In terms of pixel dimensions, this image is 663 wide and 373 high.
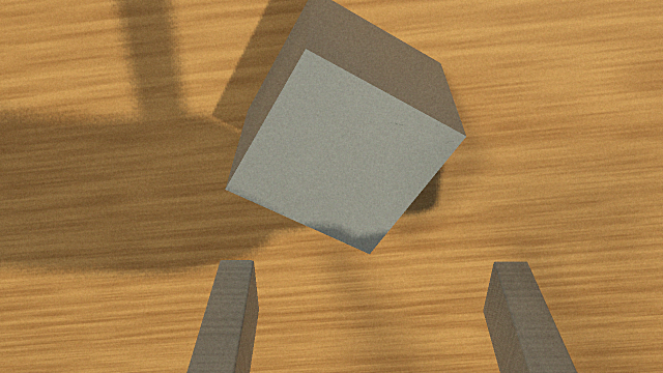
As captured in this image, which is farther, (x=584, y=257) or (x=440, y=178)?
(x=584, y=257)

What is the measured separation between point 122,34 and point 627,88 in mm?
161

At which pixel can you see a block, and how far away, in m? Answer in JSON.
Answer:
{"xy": [345, 127], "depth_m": 0.143}

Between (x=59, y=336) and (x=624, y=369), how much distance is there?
260mm

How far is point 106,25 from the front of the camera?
0.576 ft

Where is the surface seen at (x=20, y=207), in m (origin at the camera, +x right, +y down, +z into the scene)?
(-0.118, 0.008, 0.217)

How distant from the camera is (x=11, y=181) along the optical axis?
0.210m

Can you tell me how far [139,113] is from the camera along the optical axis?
19.3 cm

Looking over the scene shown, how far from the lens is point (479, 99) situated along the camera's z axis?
0.618 ft

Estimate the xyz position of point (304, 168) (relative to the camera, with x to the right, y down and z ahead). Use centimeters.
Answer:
(-0.7, -0.5, 15.0)

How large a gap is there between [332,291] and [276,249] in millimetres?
32

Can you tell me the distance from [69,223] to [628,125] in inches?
8.09

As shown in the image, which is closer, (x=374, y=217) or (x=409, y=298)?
(x=374, y=217)

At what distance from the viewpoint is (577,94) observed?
18.7 centimetres

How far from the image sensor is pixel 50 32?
0.581 ft

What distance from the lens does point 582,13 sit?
17.1 cm

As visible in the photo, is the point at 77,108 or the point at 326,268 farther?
the point at 326,268

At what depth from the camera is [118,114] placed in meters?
0.193
